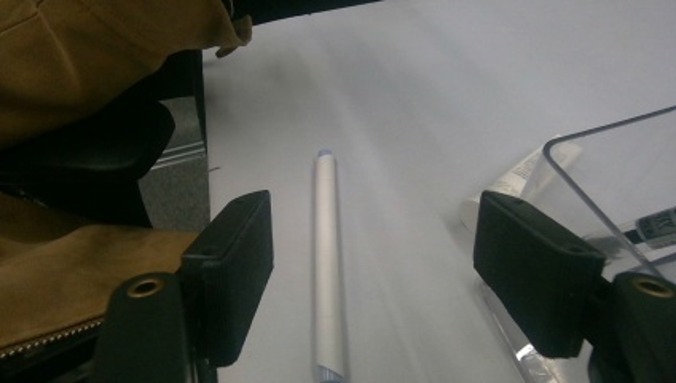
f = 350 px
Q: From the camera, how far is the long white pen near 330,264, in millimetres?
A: 192 millimetres
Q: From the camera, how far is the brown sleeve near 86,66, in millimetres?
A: 231 millimetres
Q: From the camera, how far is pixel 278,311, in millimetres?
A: 187 millimetres
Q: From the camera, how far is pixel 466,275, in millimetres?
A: 191 millimetres
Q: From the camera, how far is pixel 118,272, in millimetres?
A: 234 millimetres
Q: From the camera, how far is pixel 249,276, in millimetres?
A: 80 millimetres
